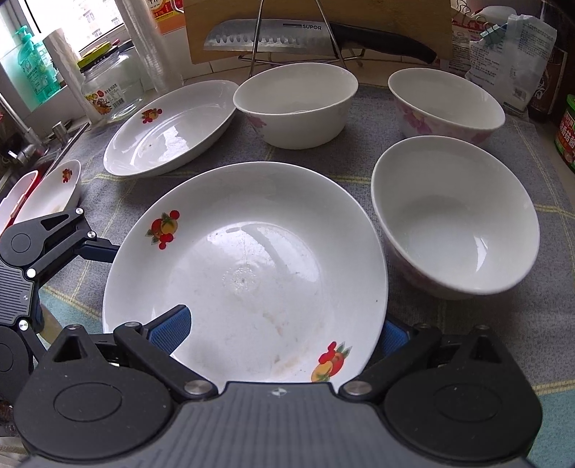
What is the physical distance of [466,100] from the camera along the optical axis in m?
0.201

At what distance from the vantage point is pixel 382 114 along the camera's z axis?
0.836ft

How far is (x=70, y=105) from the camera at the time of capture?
0.479 m

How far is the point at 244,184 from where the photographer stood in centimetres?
19.4

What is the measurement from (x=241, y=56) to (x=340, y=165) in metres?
0.232

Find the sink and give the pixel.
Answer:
[19,153]

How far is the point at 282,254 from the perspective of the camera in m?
0.176

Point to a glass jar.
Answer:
[106, 95]

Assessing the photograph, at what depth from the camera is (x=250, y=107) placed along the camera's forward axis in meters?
0.235

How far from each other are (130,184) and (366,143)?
10.01 inches

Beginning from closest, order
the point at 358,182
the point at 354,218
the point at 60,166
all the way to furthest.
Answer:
1. the point at 354,218
2. the point at 358,182
3. the point at 60,166

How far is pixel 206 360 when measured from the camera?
0.145 metres

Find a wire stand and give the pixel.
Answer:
(257,36)

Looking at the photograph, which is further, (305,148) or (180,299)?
(305,148)

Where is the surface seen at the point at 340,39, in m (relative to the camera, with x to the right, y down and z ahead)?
(0.063, -0.227, 0.252)

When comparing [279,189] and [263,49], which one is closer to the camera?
[279,189]

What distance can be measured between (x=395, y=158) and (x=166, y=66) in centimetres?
39.2

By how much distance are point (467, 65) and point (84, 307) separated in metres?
0.527

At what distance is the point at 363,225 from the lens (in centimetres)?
14.8

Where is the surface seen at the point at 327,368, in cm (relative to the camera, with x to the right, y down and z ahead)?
(2.0, 6.6, 12.1)
